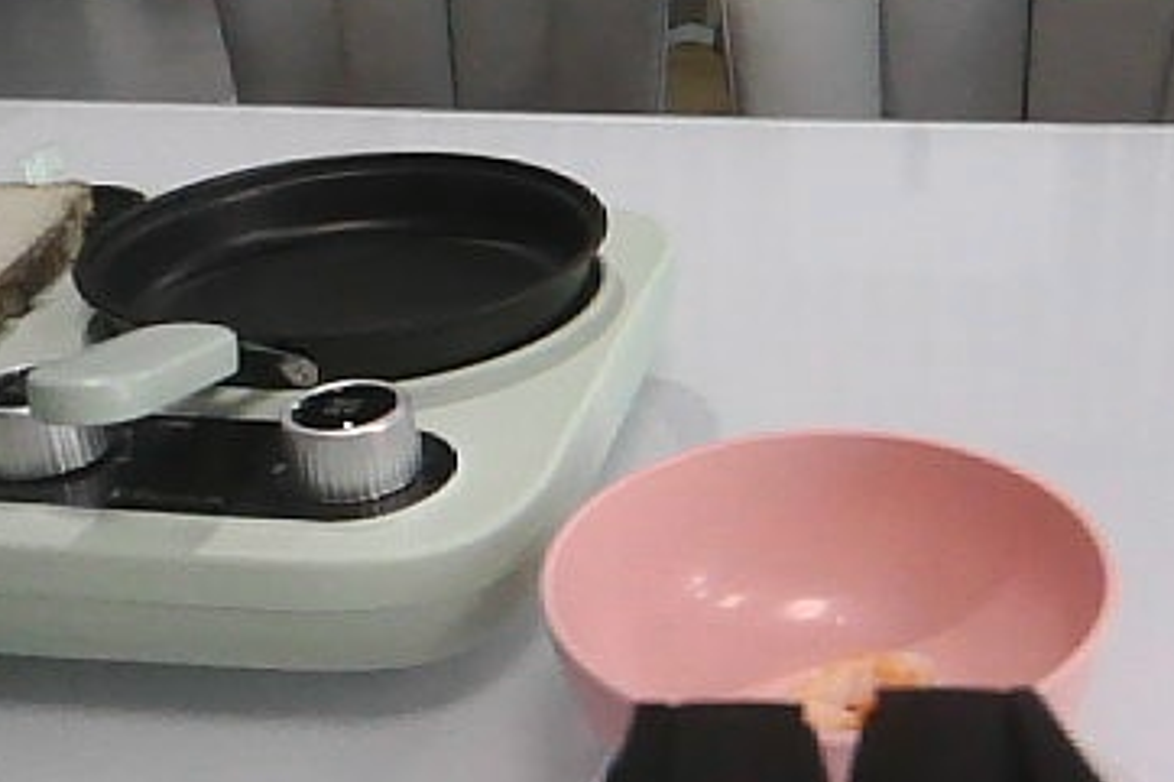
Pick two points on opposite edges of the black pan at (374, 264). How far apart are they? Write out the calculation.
True span: about 15.9 cm
Opposite edges: (76, 266), (595, 266)
Apparent span = 595 - 76 = 519 px
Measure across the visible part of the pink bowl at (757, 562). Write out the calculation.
True span: about 13.1 cm
Opposite edges: (542, 593), (1106, 565)
Apparent span = sqrt((1106 - 542)^2 + (593 - 565)^2) = 565 px
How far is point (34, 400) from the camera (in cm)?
36.7
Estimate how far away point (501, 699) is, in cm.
42.2
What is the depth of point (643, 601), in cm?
39.7
